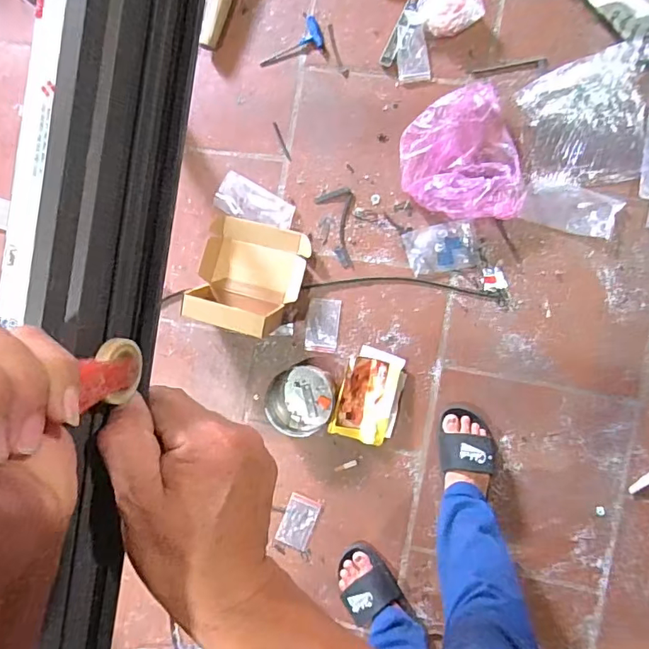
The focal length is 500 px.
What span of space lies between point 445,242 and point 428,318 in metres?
0.17

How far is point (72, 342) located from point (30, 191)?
2.83 inches

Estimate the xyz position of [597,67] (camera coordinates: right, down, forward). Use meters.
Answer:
(0.545, -0.514, 1.007)

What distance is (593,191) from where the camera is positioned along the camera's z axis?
102.1cm

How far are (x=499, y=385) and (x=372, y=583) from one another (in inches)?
19.37

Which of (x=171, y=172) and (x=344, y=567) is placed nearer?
(x=171, y=172)

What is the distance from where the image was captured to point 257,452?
0.27m

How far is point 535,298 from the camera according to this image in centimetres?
104.5

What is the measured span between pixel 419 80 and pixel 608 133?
396 mm

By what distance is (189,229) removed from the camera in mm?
1173

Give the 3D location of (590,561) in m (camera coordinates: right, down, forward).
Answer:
(0.547, 0.487, 1.036)

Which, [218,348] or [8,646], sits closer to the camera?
[8,646]

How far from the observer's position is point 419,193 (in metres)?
1.06

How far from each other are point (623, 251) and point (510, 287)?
22.8 centimetres

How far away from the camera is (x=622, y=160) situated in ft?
3.33

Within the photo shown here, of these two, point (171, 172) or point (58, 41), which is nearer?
point (58, 41)

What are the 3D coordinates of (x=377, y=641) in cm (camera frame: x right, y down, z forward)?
(10.3, 62.0, 98.6)

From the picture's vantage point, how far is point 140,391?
0.27 meters

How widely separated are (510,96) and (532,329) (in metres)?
0.49

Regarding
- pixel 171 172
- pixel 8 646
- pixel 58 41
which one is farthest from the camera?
pixel 171 172

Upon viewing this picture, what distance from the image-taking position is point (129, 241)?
0.28 meters

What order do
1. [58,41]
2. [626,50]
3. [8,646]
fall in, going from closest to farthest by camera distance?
[8,646] → [58,41] → [626,50]

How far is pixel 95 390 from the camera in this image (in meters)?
0.23
